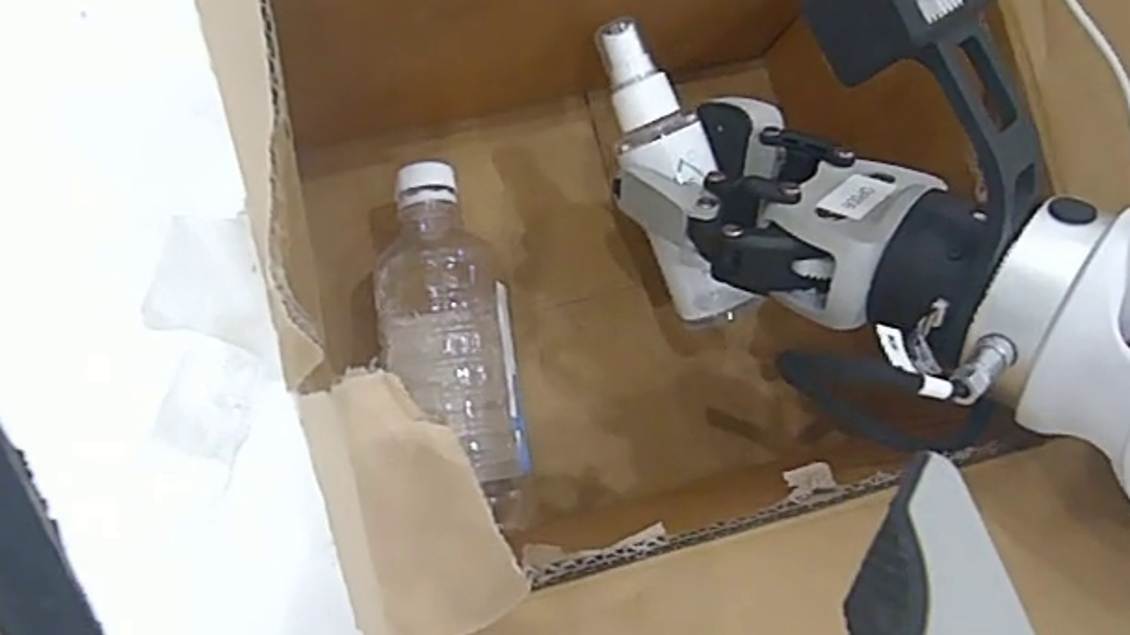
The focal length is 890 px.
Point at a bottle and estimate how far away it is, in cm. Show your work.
Location: (443, 312)
Endpoints: (384, 356), (511, 337)
Span in pixels = √((511 - 384)² + (356 - 337)²) = 128 px
Physical span ≈ 6.1 cm
Distance = focal length × physical span / span in pixels = 890 × 6.1 / 128 = 42.4 cm
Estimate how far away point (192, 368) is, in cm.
45.3
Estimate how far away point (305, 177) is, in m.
0.464
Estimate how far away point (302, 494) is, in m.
0.454
